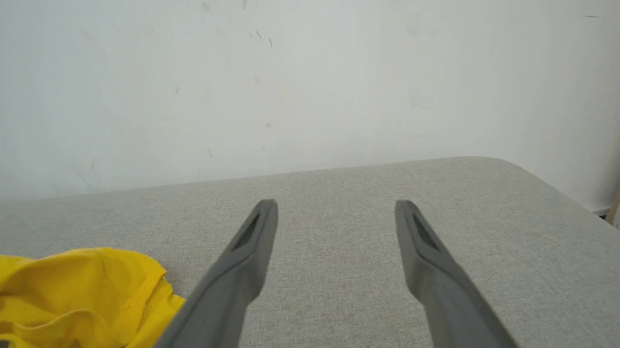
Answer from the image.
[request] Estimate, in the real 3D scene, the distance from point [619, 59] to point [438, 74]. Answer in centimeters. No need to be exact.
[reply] 41 cm.
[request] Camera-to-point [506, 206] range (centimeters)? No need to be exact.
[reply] 37 cm.
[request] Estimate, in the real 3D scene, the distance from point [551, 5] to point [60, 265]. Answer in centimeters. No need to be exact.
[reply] 79 cm.
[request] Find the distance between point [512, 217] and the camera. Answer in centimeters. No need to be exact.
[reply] 35 cm.
